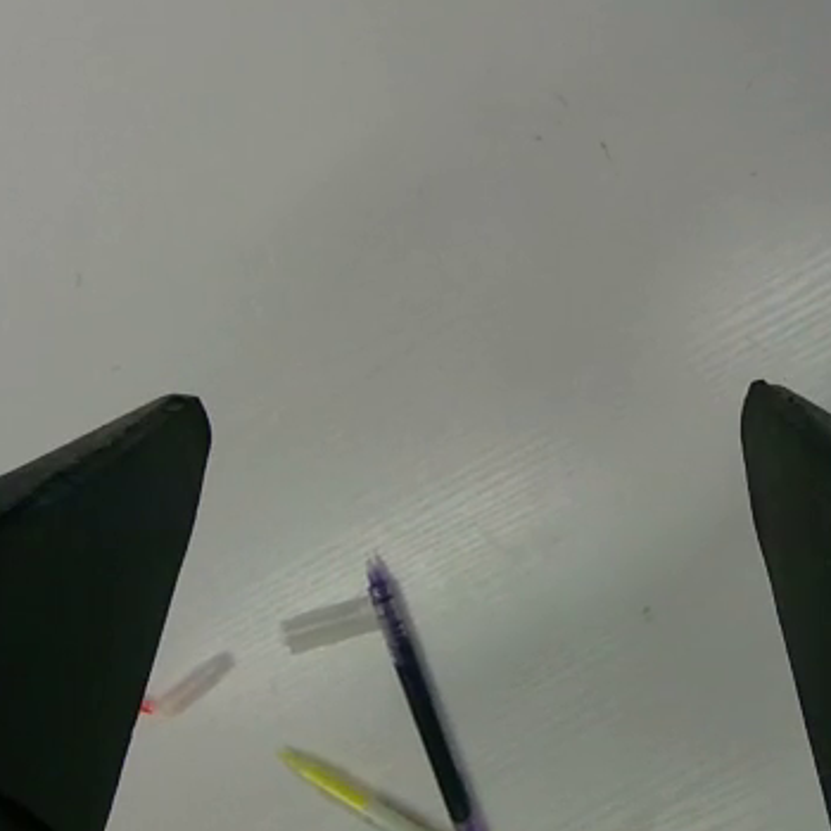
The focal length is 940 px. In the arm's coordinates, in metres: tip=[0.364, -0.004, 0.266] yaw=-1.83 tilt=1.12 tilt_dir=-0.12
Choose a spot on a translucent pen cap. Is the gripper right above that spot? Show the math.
Translucent pen cap: at (345, 620)
Spot straight below the gripper: (665, 463)
Error right in the image ≈ -0.138 m
Error up in the image ≈ -0.064 m
Image right, in the arm's axes = (cos(yaw), sin(yaw)) = (cos(-1.83), sin(-1.83)) = (-0.256, -0.967)
Image up, in the arm's axes = (-sin(yaw), cos(yaw)) = (0.967, -0.256)
Move = error right × image right + error up × image up = -0.138 × (-0.256, -0.967) + (-0.064) × (0.967, -0.256) = (-0.027, 0.150) m
Target = tip + move = (0.364, -0.004) + (-0.027, 0.150) = (0.337, 0.146) m
Length of the move = √((-0.027)² + 0.150²) = 0.152 m
Lined up (within 0.02 m)? 0.152 ≥ 0.02, so no
